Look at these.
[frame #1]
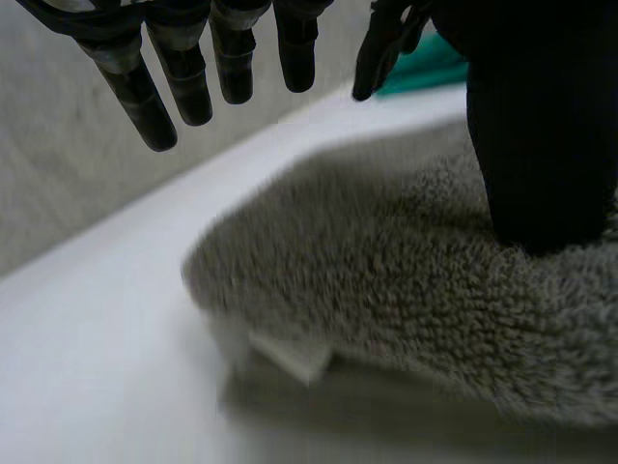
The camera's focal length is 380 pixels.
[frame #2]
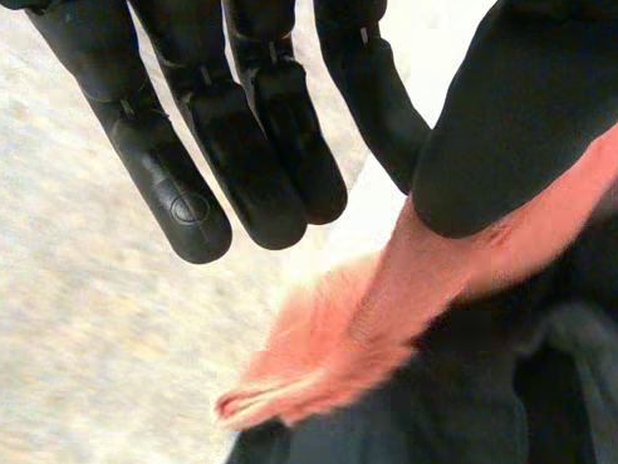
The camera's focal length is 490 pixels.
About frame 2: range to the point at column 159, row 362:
60.6 centimetres.
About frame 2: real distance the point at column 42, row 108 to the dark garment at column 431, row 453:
57.1 centimetres.
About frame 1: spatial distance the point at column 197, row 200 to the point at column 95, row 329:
22.0 centimetres.
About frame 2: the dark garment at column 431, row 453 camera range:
21.2 centimetres.
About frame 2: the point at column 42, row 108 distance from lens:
58.4 centimetres.
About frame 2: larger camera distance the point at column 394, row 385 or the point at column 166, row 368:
The point at column 166, row 368.
